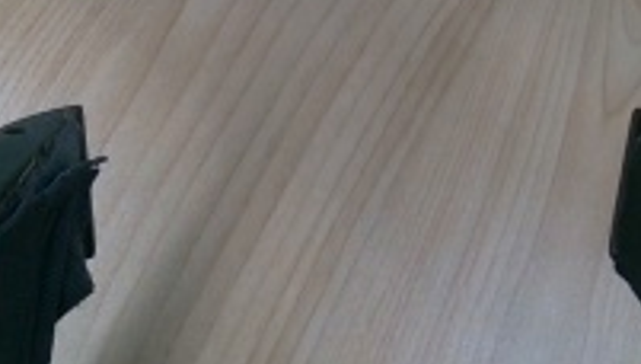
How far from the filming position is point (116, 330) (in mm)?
151

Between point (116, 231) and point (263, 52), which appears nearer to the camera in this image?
point (116, 231)

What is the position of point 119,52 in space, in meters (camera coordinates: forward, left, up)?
(0.172, 0.051, 0.033)

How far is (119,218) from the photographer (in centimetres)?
15.9

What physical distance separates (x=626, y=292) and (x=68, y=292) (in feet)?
0.502

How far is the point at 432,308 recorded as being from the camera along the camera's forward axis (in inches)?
6.86

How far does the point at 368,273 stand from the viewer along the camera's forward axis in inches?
6.79

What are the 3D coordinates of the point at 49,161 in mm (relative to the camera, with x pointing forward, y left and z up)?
(87, 35, 3)

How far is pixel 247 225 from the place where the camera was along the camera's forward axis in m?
0.167

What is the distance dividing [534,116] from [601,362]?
2.69 inches

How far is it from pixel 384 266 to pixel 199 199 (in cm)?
4.8

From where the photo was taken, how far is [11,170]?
78mm

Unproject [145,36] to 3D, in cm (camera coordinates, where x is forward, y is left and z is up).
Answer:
(17.5, 4.5, 3.8)

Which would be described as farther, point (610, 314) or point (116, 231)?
point (610, 314)

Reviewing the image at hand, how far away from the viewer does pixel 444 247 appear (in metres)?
0.181

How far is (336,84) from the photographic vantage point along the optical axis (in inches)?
7.35

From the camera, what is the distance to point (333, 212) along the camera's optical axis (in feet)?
0.574

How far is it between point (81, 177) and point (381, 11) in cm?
12.6

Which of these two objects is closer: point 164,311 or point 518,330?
point 164,311

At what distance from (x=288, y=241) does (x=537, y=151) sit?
0.079 meters

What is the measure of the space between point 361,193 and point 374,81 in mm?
33
